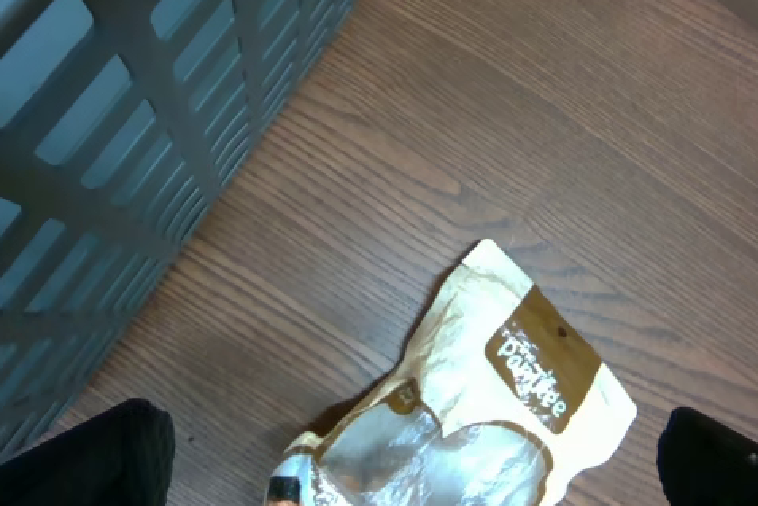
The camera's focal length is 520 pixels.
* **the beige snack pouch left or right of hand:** Right.
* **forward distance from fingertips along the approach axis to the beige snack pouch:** 0.15 meters.
